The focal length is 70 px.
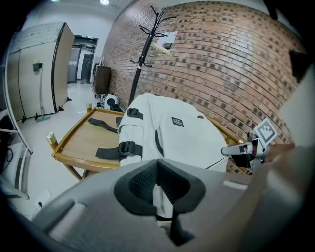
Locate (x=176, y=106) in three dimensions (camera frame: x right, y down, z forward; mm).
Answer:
(76, -73, 290)

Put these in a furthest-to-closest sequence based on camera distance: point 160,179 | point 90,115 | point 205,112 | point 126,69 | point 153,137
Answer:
point 126,69 > point 205,112 > point 90,115 > point 153,137 > point 160,179

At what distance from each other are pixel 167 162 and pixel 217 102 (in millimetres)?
729

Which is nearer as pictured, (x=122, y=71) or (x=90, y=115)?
(x=90, y=115)

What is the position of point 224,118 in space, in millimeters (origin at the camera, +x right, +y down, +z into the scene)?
(594, -51, 524)

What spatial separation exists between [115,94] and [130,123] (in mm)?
2200

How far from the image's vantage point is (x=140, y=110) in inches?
9.55

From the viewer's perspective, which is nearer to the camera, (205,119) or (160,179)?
(160,179)

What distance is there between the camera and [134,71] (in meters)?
1.18

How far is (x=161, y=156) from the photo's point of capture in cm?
15.5

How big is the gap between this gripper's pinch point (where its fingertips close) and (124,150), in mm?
79

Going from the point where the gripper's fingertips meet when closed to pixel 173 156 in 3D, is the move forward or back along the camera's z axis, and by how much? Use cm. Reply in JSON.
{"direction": "forward", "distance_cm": 4.5}

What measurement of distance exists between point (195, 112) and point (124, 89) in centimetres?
162.9

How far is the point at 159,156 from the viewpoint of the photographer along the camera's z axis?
155 mm

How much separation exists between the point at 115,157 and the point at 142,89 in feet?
3.83

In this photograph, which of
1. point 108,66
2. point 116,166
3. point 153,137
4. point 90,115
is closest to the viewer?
point 116,166

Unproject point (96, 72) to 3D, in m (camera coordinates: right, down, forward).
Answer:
(-1.838, -1.589, 1.574)

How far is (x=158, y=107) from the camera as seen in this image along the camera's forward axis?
258mm

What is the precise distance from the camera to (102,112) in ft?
1.05

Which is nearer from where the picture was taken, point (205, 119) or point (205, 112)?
point (205, 119)

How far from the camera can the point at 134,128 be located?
0.19m

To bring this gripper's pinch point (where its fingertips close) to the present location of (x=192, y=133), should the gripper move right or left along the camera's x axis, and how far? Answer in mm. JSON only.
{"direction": "right", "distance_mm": 102}

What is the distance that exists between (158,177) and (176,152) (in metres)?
0.08

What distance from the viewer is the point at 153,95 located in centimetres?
31.7

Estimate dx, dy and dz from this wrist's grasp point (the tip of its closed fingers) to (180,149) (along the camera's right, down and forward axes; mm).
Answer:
(49, 7, 60)

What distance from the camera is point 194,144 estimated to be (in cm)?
19.3

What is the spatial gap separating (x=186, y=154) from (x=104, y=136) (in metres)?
0.25
